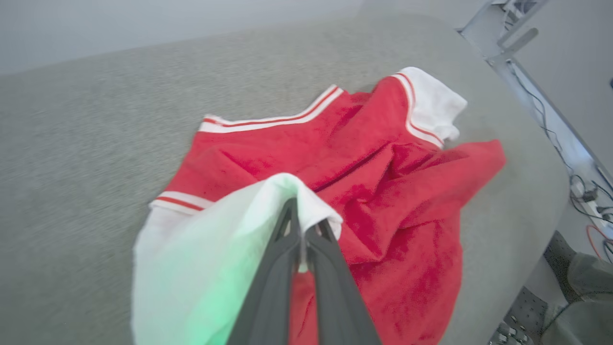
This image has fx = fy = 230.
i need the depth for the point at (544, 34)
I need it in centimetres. 81.0 centimetres
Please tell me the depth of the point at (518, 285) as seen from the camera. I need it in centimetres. 29.6 centimetres
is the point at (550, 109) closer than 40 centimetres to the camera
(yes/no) No
